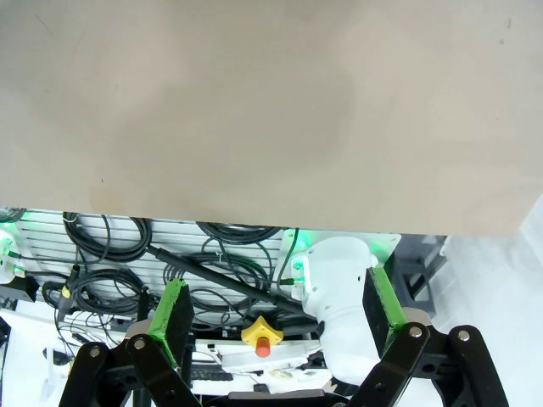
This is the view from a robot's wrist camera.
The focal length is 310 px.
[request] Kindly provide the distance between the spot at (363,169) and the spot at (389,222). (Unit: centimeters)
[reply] 9.5 cm
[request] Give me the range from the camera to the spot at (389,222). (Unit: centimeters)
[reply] 35.6 cm
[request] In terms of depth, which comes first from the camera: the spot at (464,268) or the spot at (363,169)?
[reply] The spot at (363,169)
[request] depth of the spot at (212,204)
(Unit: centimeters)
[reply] 32.3 cm
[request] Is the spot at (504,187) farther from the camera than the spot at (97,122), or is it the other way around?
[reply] The spot at (504,187)
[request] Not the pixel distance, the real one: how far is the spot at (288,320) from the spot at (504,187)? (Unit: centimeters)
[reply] 61.4 cm
